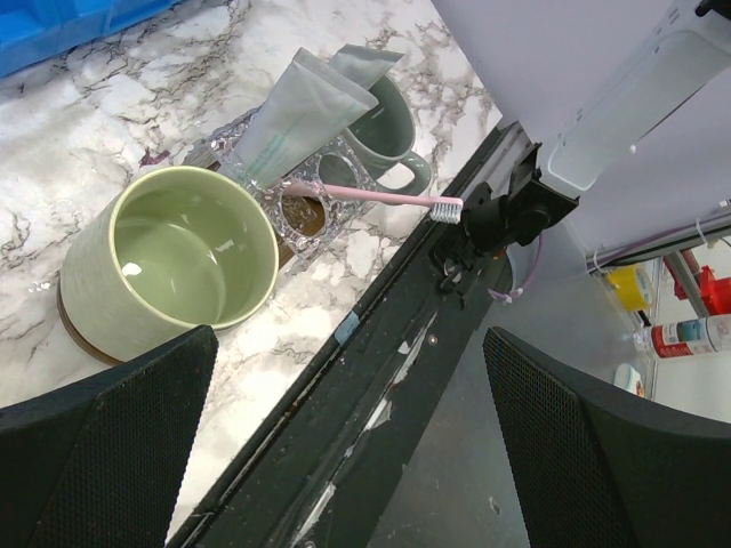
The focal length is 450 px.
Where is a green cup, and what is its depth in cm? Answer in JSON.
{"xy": [176, 257], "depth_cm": 30.8}
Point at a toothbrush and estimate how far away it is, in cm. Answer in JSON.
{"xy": [446, 208], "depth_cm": 30.6}
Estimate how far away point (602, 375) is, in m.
0.755
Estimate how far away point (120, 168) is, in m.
0.329
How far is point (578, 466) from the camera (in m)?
0.084
